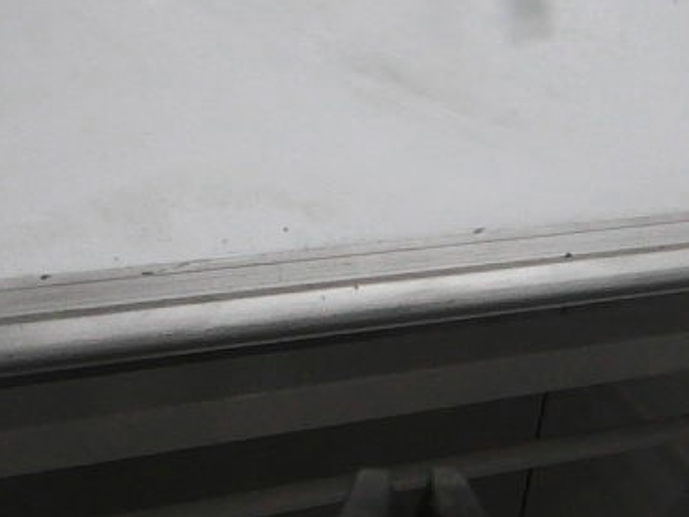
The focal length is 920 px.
- lens-to-whiteboard at [281, 69] distance: 0.232 metres
- point [592, 79] camera distance: 0.249 metres
- the whiteboard at [281, 69]–the ledge at [376, 303] distance: 0.063 metres
- point [592, 79] distance from point [531, 146]: 0.027 metres
- lens-to-ledge at [376, 303] distance: 0.226 metres
- distance between point [404, 288] and point [221, 94]: 0.065 metres
